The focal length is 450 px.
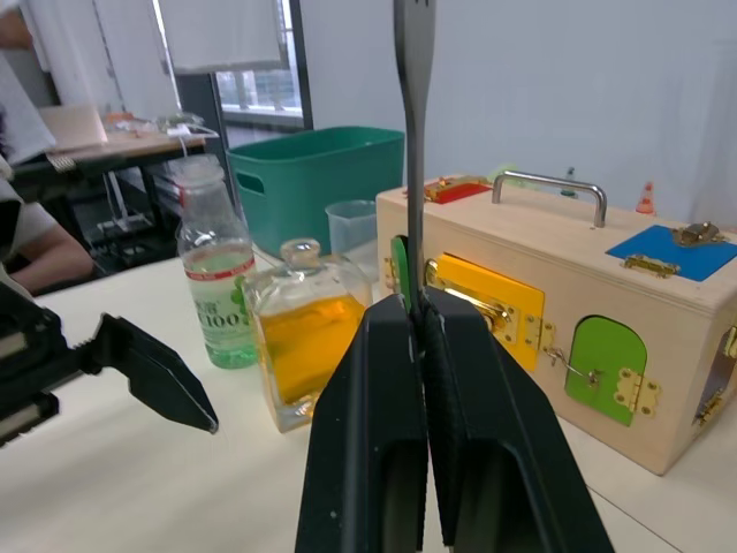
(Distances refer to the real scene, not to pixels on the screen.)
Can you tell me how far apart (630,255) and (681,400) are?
0.095 meters

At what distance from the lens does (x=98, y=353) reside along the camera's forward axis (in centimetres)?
21.9

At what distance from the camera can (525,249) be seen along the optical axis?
0.332 metres

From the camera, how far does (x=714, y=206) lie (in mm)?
370

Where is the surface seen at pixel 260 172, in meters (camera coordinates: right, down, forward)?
(-0.139, -0.132, 0.588)

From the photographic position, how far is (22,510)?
299 mm

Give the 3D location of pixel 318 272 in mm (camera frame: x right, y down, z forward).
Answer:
(-37, -1, 338)

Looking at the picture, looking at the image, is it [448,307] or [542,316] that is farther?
[542,316]

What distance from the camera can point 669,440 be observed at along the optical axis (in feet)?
0.922

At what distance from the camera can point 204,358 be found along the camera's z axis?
447 millimetres

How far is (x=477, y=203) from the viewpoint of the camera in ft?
1.381

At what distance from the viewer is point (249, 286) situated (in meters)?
0.341

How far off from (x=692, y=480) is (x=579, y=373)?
9.4cm

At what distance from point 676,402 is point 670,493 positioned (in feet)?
0.208

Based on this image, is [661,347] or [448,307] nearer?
[448,307]

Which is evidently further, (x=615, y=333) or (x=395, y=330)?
(x=615, y=333)

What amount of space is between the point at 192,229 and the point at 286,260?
10.5 cm
